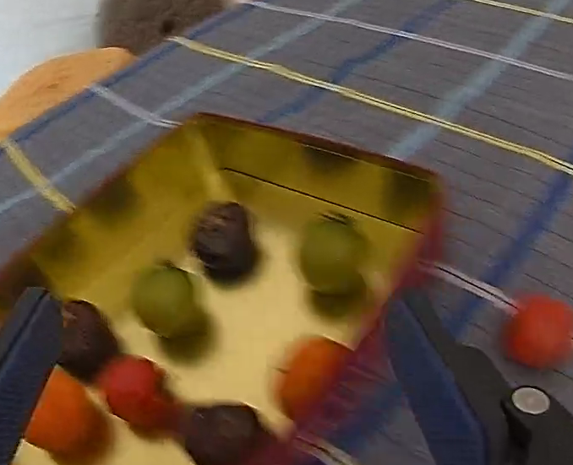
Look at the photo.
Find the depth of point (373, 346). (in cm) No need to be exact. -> 21 centimeters
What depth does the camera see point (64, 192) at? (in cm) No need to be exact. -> 38 centimeters
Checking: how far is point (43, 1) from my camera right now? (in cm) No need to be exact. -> 140 centimeters
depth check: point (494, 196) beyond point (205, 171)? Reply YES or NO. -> NO
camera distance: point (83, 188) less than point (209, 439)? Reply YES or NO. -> NO
